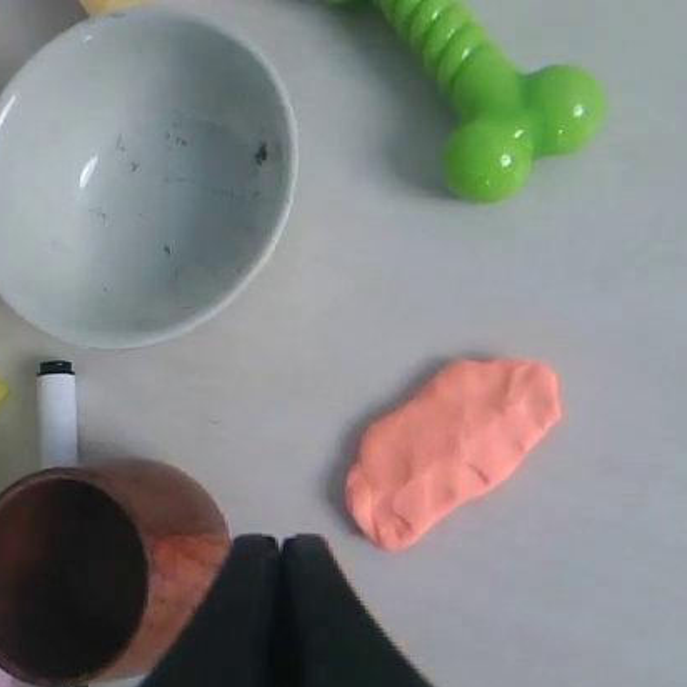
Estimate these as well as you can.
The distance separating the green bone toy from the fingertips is 0.222m.
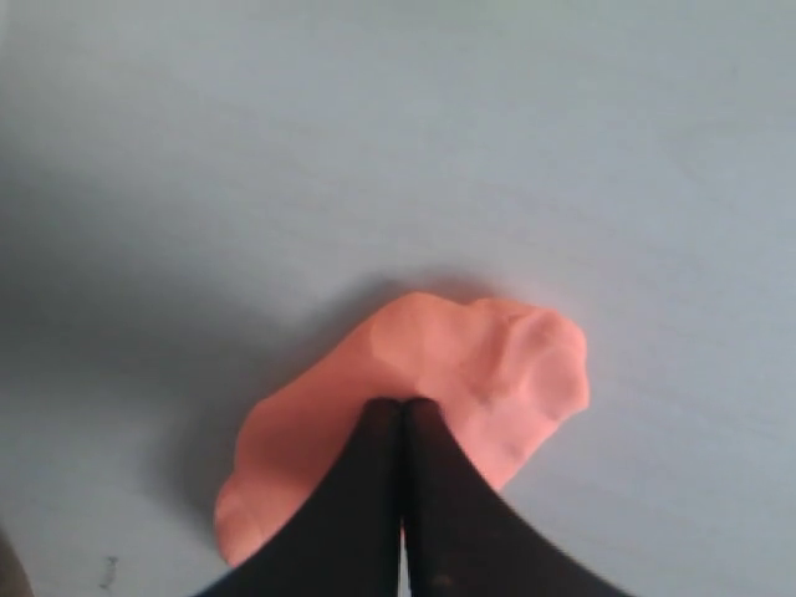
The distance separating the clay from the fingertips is 0.027m.
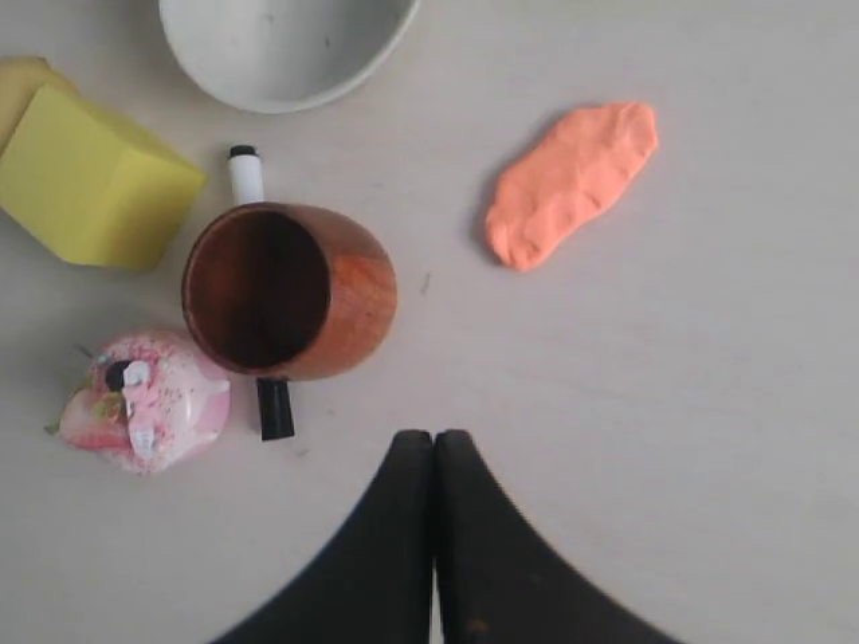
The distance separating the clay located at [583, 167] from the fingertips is 0.200m.
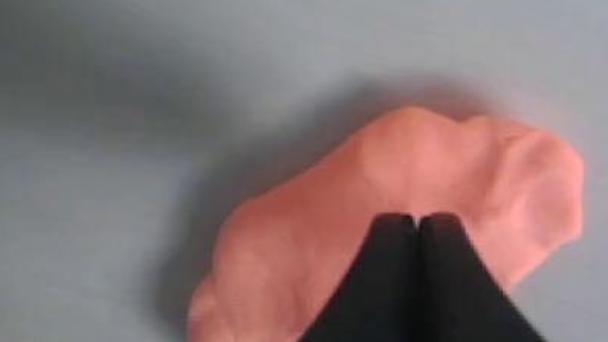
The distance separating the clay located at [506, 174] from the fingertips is 0.027m.
